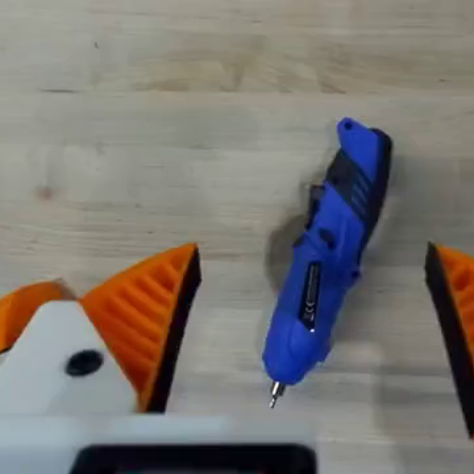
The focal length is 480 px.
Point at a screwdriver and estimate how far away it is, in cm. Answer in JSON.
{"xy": [324, 285], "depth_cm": 35.4}
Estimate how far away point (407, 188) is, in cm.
38.7
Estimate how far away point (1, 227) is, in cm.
40.4
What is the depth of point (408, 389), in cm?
39.4
